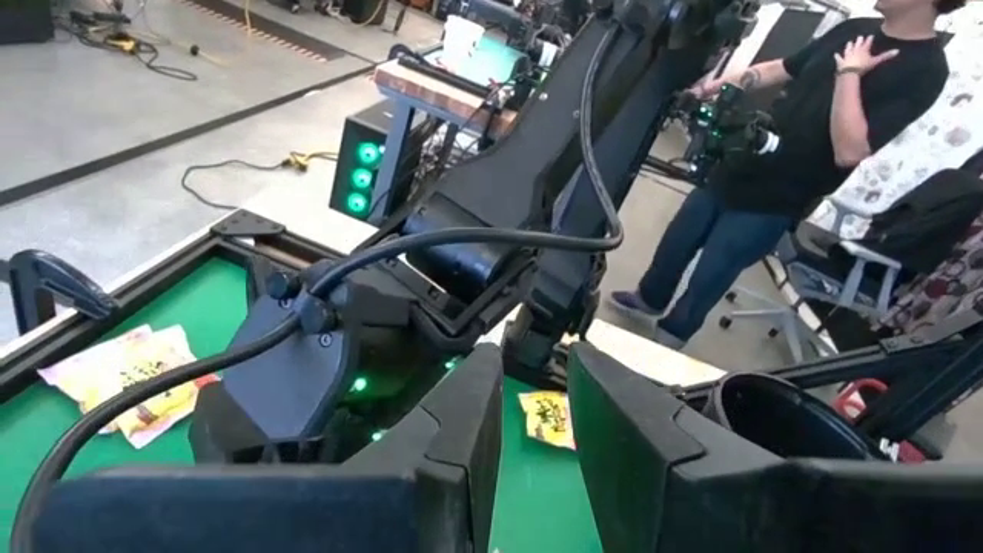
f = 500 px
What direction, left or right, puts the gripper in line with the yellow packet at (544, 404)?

Right

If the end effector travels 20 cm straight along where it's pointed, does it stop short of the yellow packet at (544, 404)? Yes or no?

Yes

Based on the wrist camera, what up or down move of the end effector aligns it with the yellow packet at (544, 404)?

Down: 23.9 cm

